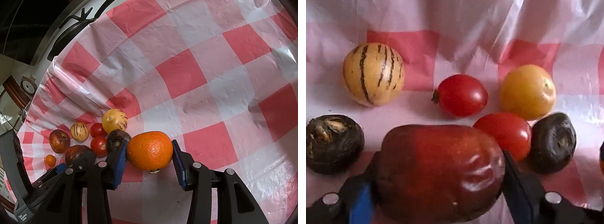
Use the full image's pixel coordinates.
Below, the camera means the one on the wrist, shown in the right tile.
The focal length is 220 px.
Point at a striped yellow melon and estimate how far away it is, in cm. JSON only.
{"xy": [373, 74], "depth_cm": 13.1}
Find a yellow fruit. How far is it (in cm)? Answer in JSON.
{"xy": [527, 90], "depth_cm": 14.7}
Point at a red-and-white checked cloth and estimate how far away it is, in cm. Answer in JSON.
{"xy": [444, 1], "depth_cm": 13.7}
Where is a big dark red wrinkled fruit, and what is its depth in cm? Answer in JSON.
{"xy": [440, 172], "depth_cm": 8.5}
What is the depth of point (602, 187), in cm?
13.9
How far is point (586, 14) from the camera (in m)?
0.144
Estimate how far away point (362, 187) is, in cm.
8.5
